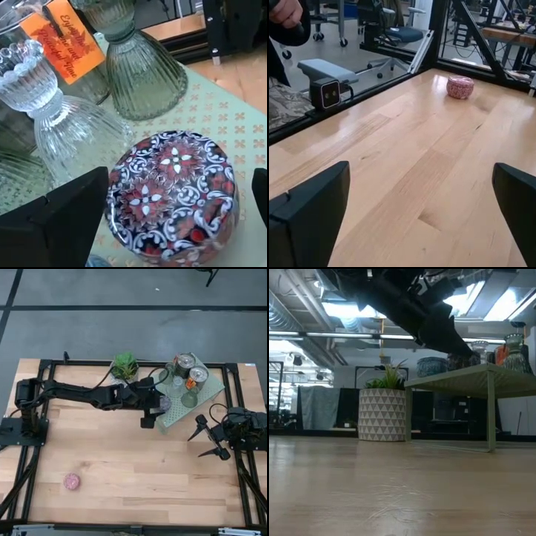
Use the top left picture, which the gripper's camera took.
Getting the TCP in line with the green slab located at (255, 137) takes 5.1 centimeters right and 0.3 centimeters up.
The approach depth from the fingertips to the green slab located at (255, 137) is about 4.4 centimeters.
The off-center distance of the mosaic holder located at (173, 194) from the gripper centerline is 0.4 centimeters left.
